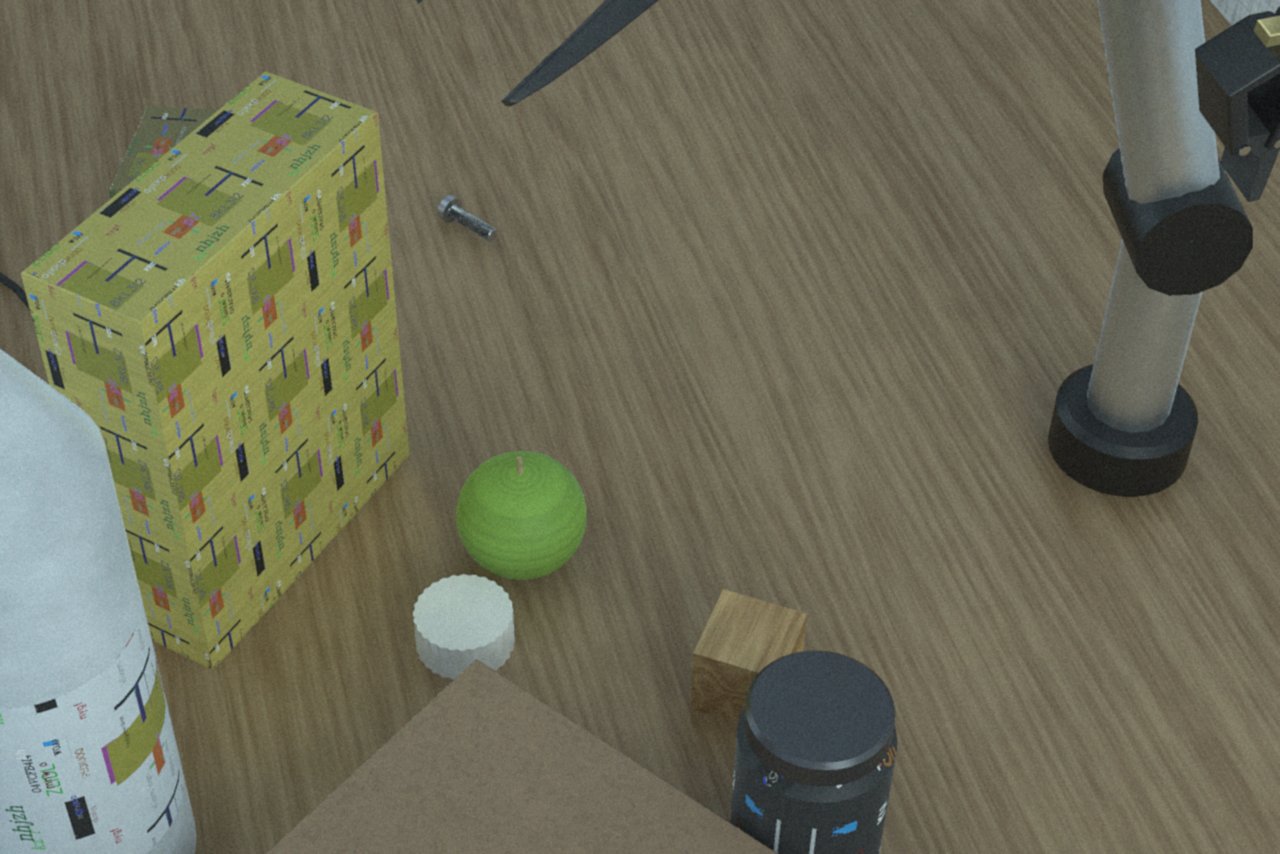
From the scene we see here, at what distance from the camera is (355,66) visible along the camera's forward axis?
130.4cm

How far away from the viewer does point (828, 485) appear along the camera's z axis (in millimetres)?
1049

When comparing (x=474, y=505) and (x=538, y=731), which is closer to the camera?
(x=538, y=731)

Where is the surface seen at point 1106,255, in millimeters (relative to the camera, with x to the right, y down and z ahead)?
(266, -98, 1181)

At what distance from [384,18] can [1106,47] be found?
23.41 inches

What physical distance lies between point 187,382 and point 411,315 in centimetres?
29.4

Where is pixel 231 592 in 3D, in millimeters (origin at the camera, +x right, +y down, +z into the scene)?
(-187, 76, 947)

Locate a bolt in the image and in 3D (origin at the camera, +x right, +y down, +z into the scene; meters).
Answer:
(456, 213), at (-0.105, -0.122, 1.185)

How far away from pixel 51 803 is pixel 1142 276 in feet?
1.718

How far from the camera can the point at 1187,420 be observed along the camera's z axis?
1035 mm

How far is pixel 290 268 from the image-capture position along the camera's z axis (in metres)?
0.891

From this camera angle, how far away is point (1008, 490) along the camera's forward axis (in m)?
1.048

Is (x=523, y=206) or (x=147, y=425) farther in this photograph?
(x=523, y=206)

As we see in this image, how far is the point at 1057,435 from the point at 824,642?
0.570 feet

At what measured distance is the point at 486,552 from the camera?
3.184ft

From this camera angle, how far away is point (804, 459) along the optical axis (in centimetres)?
106.2

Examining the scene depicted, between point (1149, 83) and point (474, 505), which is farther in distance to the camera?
point (474, 505)

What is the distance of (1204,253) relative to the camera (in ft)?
3.077

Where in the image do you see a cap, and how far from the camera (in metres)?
(463, 624), 0.952 metres
